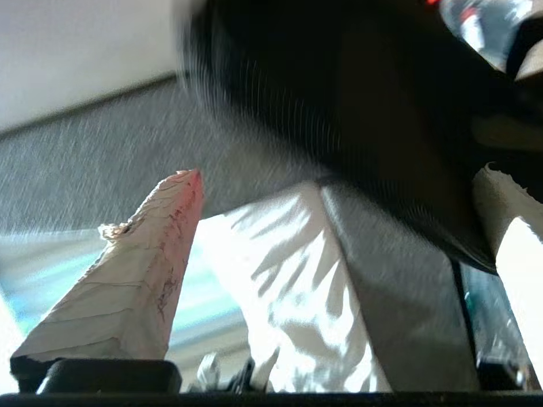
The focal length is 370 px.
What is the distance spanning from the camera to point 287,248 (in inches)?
30.97

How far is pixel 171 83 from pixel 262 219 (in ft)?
1.041

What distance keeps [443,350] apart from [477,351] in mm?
73

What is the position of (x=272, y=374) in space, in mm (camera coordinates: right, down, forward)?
(3, 401, 864)

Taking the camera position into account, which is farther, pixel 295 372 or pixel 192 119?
pixel 295 372

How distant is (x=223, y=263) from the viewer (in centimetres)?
82.6

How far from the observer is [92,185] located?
76.5 centimetres

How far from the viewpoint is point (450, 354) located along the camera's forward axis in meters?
0.791

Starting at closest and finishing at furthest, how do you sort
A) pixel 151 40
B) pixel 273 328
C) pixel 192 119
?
pixel 151 40
pixel 192 119
pixel 273 328

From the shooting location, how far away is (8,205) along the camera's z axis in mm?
793

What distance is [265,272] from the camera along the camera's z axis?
0.815 meters

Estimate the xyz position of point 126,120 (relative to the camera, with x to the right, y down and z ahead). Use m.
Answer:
(-0.275, -0.160, 0.733)

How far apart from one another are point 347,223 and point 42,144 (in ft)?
2.041

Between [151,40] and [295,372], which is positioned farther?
[295,372]

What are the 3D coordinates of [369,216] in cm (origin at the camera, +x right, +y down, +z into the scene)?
(20.2, 2.7, 74.2)

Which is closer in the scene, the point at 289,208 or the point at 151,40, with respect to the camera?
the point at 151,40

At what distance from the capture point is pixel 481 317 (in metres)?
0.687

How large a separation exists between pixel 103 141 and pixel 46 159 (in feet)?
0.405

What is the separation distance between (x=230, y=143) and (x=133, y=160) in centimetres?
19.4

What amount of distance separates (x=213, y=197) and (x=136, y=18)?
0.384 m

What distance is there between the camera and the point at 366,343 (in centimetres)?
80.6

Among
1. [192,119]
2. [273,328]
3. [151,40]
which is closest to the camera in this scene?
[151,40]

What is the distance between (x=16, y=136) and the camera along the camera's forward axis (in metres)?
0.759
